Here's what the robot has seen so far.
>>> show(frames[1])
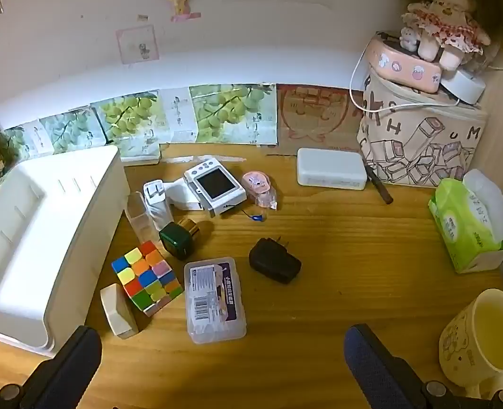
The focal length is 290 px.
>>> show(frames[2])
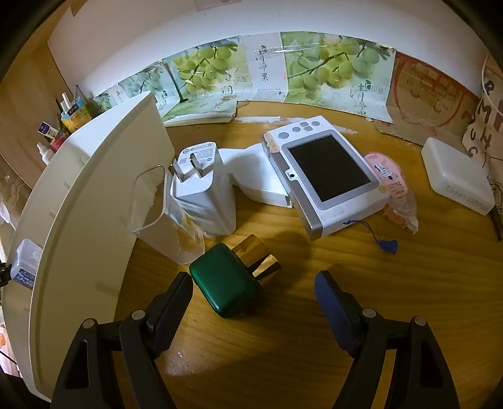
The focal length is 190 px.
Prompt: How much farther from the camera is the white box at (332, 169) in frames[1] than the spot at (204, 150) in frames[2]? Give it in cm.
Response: 33.0 cm

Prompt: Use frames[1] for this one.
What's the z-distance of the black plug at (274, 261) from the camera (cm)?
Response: Roughly 34.6 cm

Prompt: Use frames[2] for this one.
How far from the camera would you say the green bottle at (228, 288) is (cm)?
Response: Roughly 9.5 cm

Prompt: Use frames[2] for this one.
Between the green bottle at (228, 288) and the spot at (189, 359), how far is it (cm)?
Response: Roughly 7.5 cm

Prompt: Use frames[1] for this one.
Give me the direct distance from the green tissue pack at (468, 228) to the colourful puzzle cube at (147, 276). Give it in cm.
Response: Roughly 42.1 cm

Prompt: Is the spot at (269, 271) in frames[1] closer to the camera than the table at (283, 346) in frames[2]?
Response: No

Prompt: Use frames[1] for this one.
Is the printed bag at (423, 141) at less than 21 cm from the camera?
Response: No

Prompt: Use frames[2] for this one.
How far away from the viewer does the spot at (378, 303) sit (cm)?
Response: Roughly 10.7 cm

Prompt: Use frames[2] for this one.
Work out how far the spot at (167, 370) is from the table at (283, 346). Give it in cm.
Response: Roughly 9.2 cm

